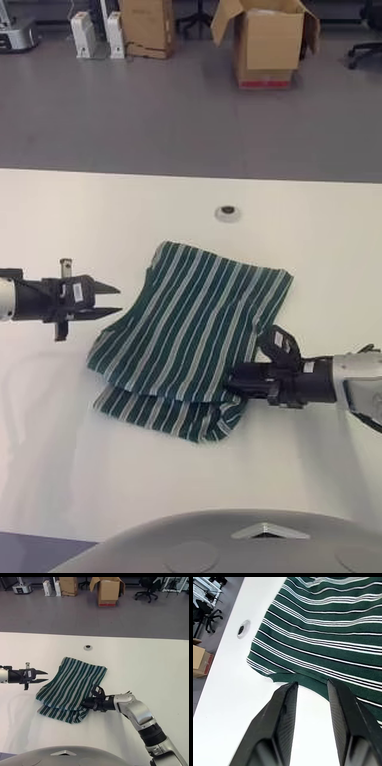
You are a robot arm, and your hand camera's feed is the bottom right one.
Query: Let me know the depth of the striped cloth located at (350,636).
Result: 6.4 inches.
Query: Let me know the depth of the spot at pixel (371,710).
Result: 4.7 inches.
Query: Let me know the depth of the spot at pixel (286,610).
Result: 10.3 inches.
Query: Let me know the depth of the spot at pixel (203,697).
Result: 15.9 inches.
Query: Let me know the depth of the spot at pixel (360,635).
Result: 6.1 inches.
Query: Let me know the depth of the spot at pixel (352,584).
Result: 7.6 inches.
